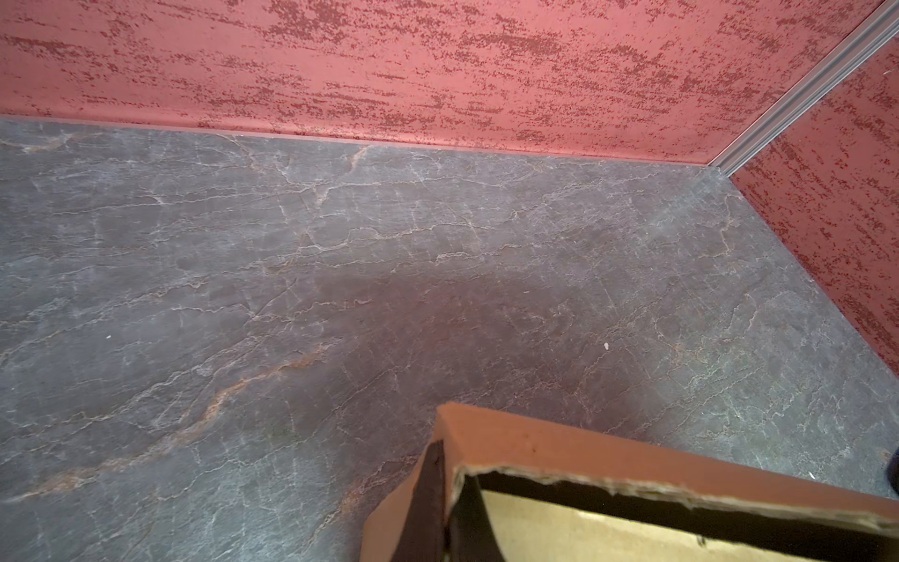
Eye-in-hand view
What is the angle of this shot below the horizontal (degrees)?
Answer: 55
